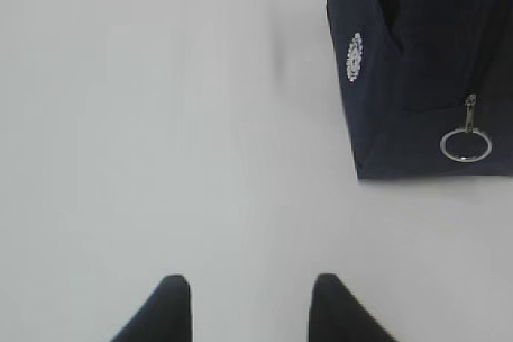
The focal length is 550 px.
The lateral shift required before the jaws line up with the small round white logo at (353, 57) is 6.8 centimeters right.
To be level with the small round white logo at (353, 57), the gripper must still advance 26.5 centimeters.
